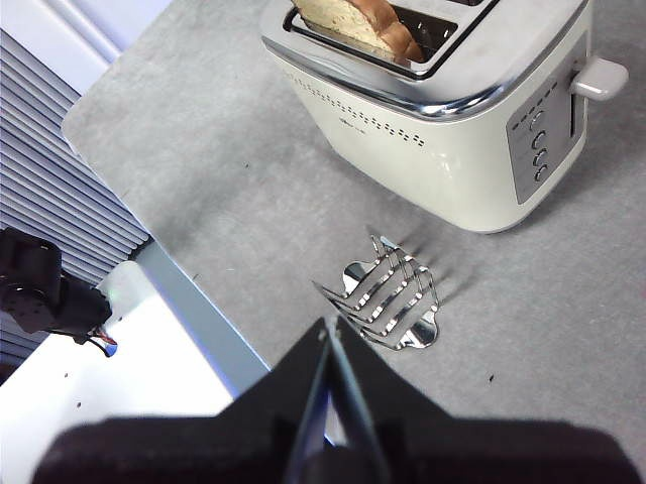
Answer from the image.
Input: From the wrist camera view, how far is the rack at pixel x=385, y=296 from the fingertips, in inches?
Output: 12.3 in
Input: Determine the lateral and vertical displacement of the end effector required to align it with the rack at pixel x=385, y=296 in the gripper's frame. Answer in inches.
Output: right 2.0 in, then down 5.3 in
